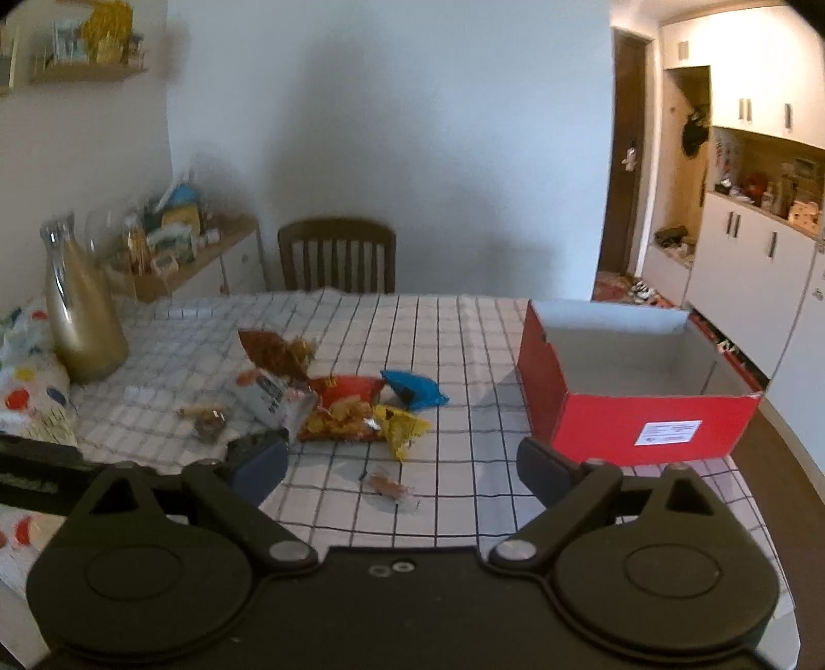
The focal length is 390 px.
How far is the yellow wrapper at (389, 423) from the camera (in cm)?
41.2
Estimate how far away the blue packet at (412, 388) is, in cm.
46.6
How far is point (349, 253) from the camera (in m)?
1.322
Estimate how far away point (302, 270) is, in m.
1.392
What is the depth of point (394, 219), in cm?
130.2
